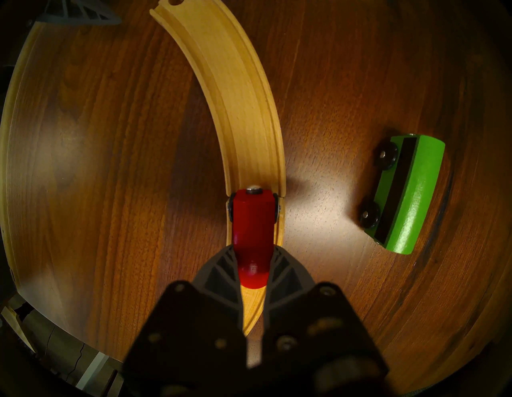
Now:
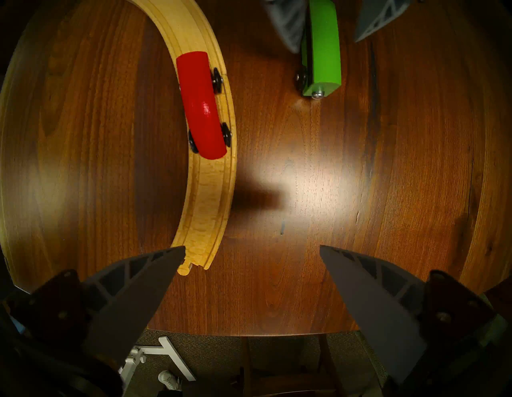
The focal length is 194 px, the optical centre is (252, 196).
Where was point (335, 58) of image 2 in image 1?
[419, 225]
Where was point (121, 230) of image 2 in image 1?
[139, 305]
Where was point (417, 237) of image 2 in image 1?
[415, 349]
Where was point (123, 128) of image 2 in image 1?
[153, 216]
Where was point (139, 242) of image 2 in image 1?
hidden
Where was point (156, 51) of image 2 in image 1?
[203, 134]
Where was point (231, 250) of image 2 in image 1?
hidden
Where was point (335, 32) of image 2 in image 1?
[431, 190]
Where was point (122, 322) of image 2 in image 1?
on the gripper
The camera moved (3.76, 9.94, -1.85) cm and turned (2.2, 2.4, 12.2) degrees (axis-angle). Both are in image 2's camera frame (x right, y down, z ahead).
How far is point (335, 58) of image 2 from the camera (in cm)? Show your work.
Match in image 1: (419, 225)
Lens distortion: too large to triangulate
Depth ≈ 12.6 cm
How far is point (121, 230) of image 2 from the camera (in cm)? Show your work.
Match in image 1: (139, 305)
Lens distortion: too large to triangulate
Depth ≈ 17.9 cm
